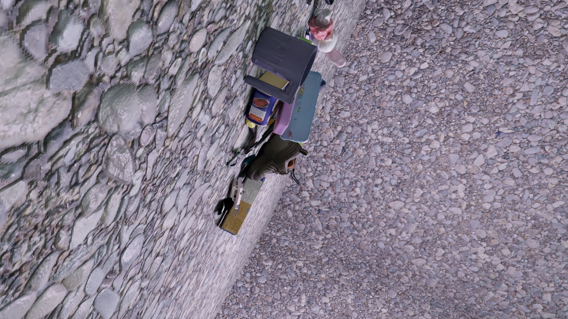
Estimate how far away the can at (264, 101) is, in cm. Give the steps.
Opposite edges: (272, 73), (250, 128)
Physical size parallel to the image plane ≈ 13.6 cm
Size in pixels = √((272 − 250)² + (128 − 73)²) = 59 px
Focal length ≈ 410 px
Depth = focal length × physical size ÷ size in pixels = 410 × 13.6 ÷ 59 = 94.5 cm
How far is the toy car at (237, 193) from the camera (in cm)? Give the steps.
Opposite edges: (240, 177), (235, 209)
Physical size parallel to the image plane ≈ 9.5 cm
Size in pixels = √((240 − 235)² + (209 − 177)²) = 32 px
Depth = focal length × physical size ÷ size in pixels = 410 × 9.5 ÷ 32 = 121.7 cm
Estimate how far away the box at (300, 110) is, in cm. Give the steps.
Opposite edges: (320, 73), (292, 141)
Physical size parallel to the image plane ≈ 17.9 cm
Size in pixels = √((320 − 292)² + (141 − 73)²) = 74 px
Depth = focal length × physical size ÷ size in pixels = 410 × 17.9 ÷ 74 = 99.2 cm
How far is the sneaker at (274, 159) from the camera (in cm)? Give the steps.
Opposite edges: (292, 141), (257, 180)
Physical size parallel to the image plane ≈ 15.2 cm
Size in pixels = √((292 − 257)² + (180 − 141)²) = 52 px
Depth = focal length × physical size ÷ size in pixels = 410 × 15.2 ÷ 52 = 119.8 cm
